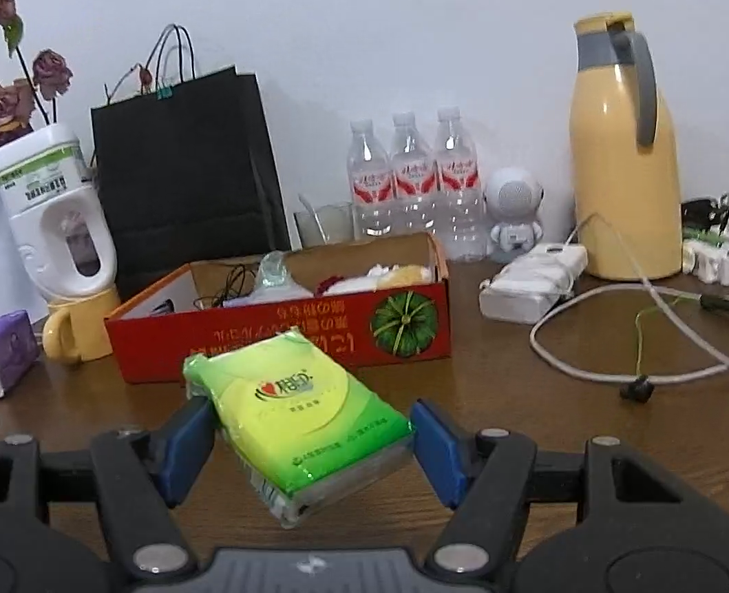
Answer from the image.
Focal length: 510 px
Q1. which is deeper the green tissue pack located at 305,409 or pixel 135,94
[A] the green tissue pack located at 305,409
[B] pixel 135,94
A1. [B] pixel 135,94

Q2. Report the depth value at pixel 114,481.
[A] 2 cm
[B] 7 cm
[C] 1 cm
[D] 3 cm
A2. [B] 7 cm

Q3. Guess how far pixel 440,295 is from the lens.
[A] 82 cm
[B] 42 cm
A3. [B] 42 cm

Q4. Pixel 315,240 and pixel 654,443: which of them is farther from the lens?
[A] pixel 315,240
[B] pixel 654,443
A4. [A] pixel 315,240

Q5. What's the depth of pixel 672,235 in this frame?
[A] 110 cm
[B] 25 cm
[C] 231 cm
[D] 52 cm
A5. [D] 52 cm

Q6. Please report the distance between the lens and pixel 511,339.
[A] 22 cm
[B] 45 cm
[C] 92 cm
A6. [B] 45 cm

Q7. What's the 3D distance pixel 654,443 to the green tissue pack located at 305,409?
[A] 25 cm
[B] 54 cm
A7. [A] 25 cm

